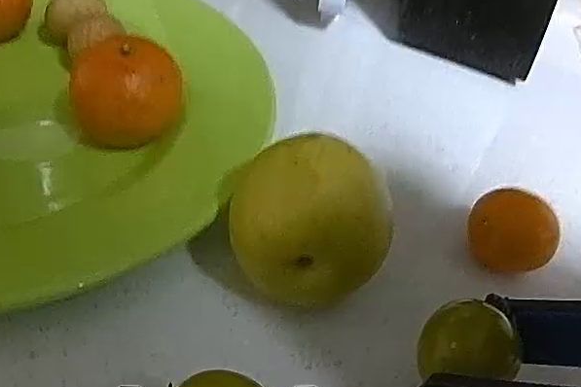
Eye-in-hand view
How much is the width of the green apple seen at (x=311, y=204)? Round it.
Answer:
5 cm
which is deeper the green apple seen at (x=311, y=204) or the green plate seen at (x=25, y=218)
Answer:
the green plate
